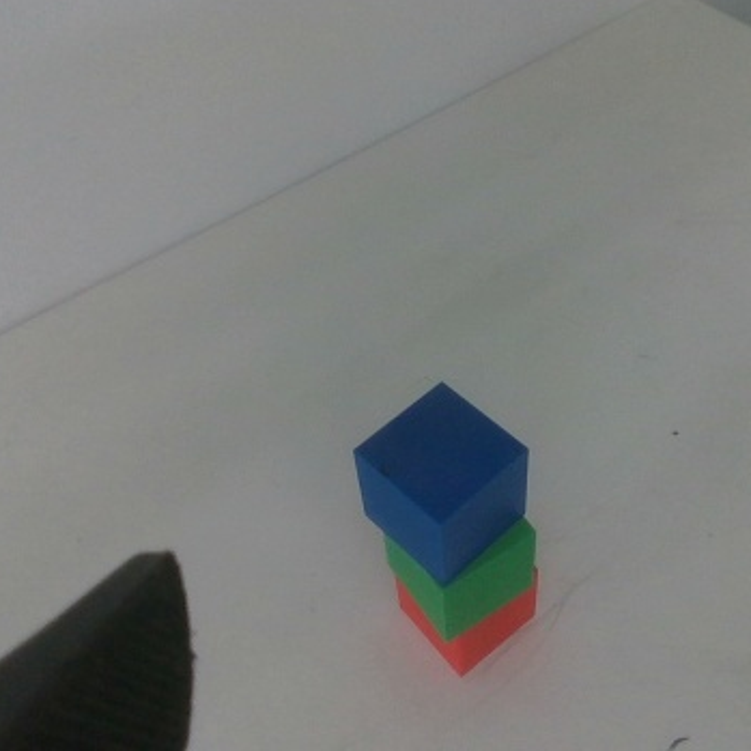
Side of the blue cube at (442, 476) with respect to the end effector: left or right? Tell me briefly.

Going by the photo, left.

How far the fingers are from the green cube at (468, 573)? Give it in inches. Roughly is fine. Tell me briefly.

I'd put it at 12 inches.

Question for the scene: gripper goes 5 inches ahead in its facing direction — is the red cube at (478, 644) still beyond it? True or false?

True

From the tips of the fingers, how far forward along the approach axis is the blue cube at (442, 476)? Give it in inches. Roughly is fine. Tell me briefly.

About 9 inches, forward only.

